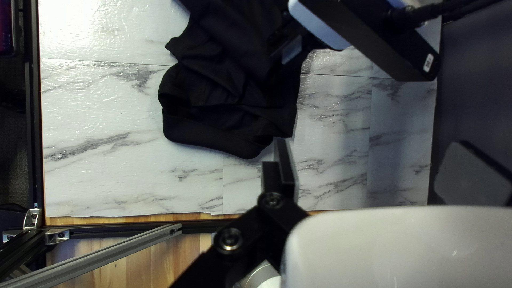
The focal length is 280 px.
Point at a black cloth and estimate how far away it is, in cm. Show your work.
Location: (228, 91)
Opposite edges: (176, 58), (298, 88)
Size in the image = √((298 - 176)² + (88 - 58)²) = 126 px
Actual size ≈ 23.2 cm
Distance = focal length · actual size / size in the image = 280 · 23.2 / 126 = 51.6 cm
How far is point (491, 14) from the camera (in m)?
0.53
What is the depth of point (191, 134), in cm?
49.9
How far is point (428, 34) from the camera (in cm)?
60.3
